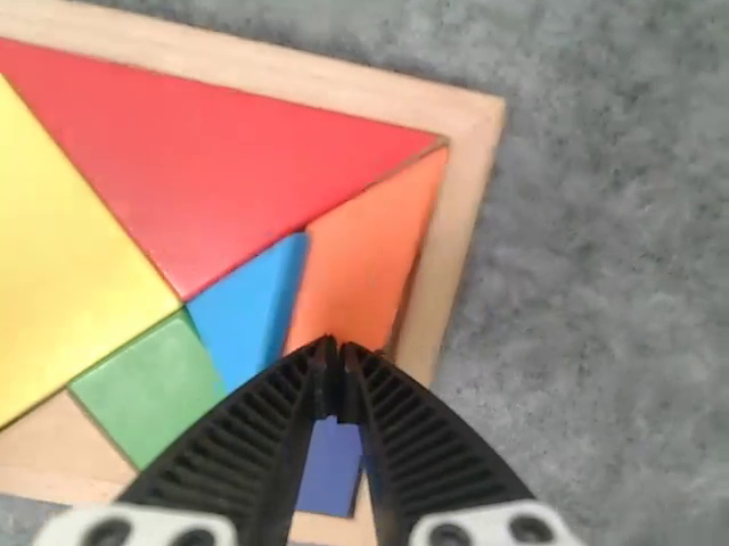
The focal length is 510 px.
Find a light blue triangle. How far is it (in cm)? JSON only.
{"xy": [245, 319], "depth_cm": 11.8}
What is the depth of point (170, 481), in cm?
8.2
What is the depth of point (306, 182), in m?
0.114
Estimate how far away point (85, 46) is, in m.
0.108
